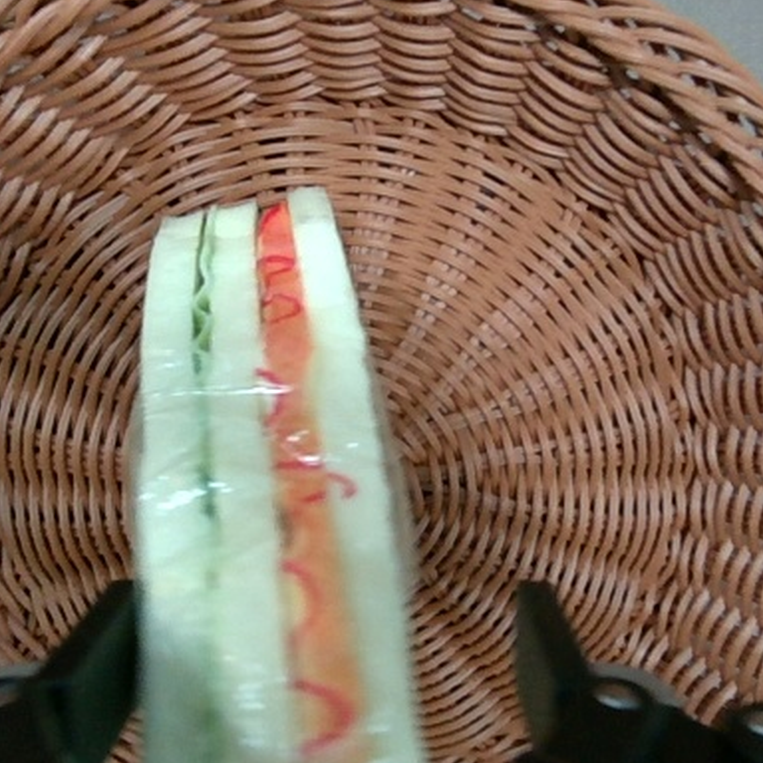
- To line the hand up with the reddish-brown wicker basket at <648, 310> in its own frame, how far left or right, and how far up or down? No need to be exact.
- right by 9 cm, then up by 6 cm
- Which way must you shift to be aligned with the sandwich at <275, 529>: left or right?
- left
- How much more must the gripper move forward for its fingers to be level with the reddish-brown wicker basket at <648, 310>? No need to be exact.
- 8 cm
